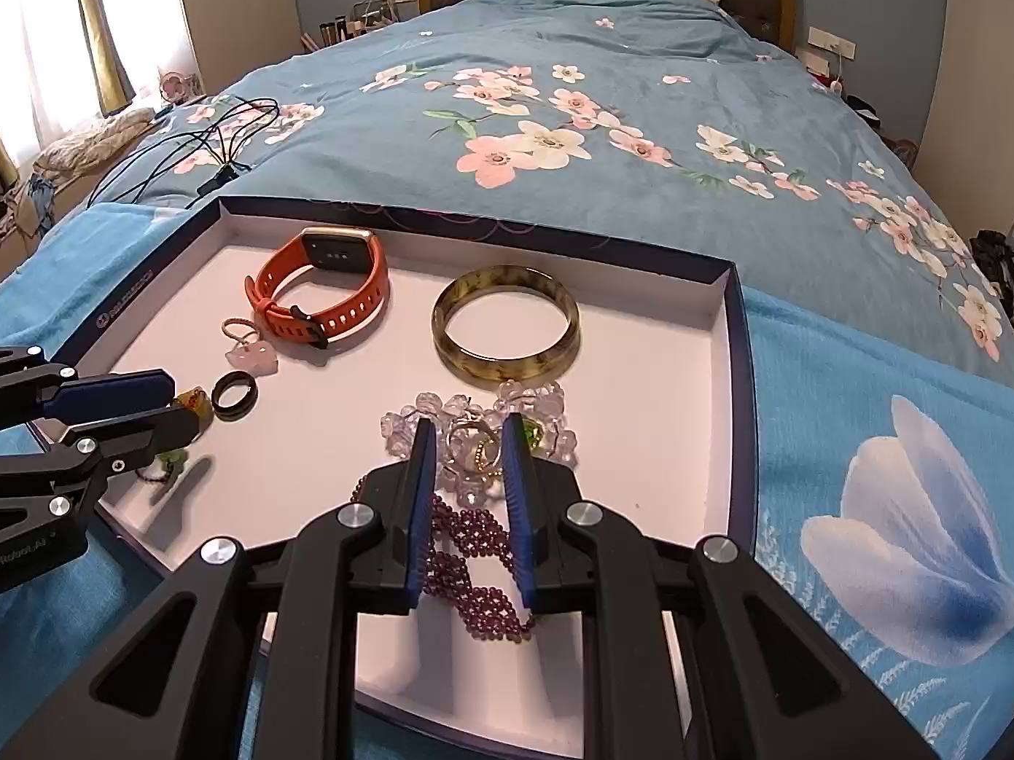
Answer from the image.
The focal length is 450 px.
Query: Ignore everything else; how wide is the orange watch? (in inches)
Result: Around 2.6 inches, I'd say.
